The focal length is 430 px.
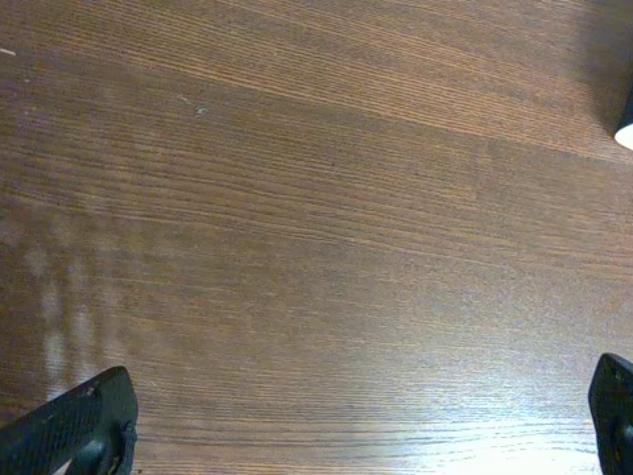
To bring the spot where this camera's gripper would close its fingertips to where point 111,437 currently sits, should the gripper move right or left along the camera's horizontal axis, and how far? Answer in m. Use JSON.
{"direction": "left", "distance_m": 0.049}

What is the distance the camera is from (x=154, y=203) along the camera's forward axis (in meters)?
0.320

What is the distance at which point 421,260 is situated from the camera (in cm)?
34.3

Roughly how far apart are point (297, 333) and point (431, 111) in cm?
20.7

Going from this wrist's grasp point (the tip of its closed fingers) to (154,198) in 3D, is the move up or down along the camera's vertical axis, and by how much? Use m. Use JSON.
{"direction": "up", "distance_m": 0.062}

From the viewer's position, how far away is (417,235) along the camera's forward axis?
1.124 feet

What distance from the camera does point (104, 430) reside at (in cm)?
8.7

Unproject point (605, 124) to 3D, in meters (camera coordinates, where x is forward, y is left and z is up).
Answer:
(0.358, -0.258, 0.101)

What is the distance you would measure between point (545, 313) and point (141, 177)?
345mm

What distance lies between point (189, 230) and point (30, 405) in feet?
0.536

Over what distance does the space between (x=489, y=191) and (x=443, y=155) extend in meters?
0.051

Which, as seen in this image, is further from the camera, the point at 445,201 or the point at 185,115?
the point at 445,201

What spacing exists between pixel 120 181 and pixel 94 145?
0.098ft

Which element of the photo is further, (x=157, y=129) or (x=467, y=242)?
(x=467, y=242)

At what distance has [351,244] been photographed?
0.337 metres

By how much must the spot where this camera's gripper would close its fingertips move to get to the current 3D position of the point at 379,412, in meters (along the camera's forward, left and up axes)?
(0.249, -0.044, -0.108)

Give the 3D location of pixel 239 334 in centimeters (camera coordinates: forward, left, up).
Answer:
(33.0, 5.8, -7.3)

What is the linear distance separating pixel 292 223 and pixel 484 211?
160 millimetres

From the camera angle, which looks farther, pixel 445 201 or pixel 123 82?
pixel 445 201

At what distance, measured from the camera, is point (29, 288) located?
313 millimetres

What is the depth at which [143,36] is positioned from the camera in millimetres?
315

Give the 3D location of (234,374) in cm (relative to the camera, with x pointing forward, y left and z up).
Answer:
(33.0, 6.2, -10.4)

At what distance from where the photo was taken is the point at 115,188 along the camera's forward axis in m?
0.316

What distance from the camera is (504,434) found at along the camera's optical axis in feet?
1.172

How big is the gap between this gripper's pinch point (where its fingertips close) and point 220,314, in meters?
0.247
